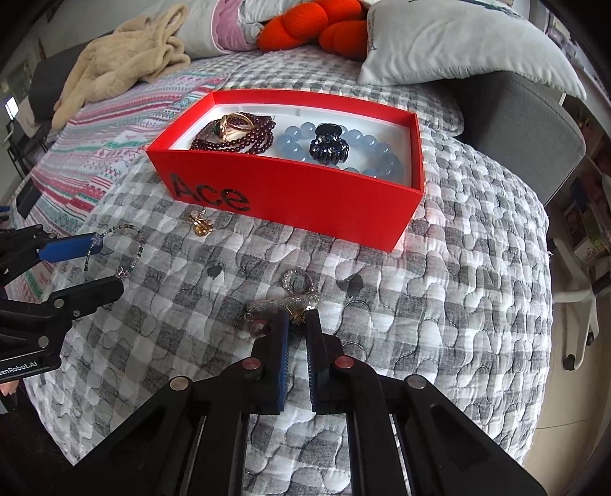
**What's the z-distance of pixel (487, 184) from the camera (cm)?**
around 17.7 cm

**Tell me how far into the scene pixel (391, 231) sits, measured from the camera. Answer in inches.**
around 5.1 in

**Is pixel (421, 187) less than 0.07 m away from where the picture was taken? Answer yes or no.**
no

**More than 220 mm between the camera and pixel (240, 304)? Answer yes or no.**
no

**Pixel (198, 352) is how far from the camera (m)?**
around 0.120 m

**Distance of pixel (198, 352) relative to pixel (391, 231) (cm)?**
around 13.3 cm

